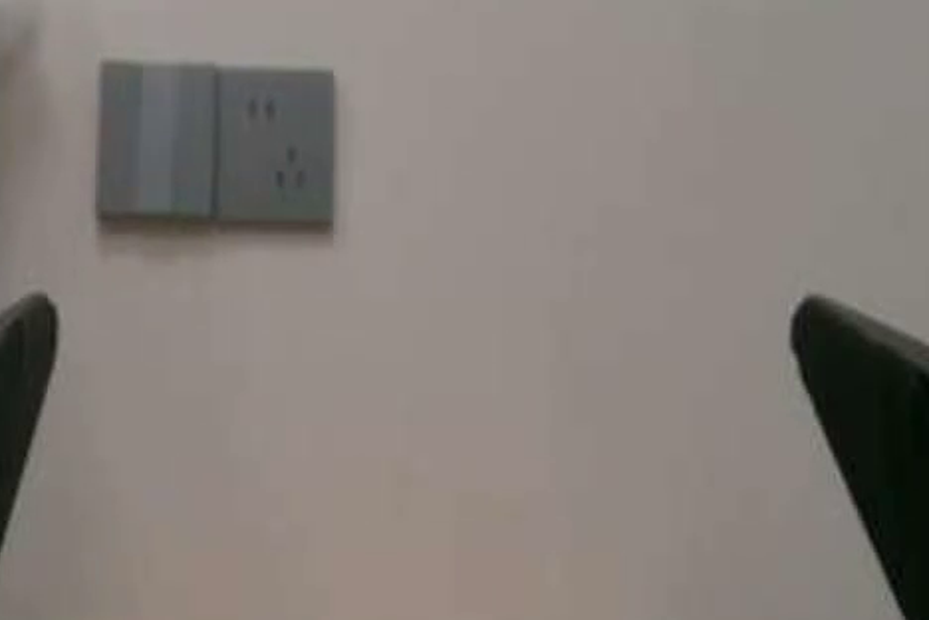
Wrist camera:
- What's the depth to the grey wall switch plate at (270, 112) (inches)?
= 29.0
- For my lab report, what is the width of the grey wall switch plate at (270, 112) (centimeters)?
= 8.8
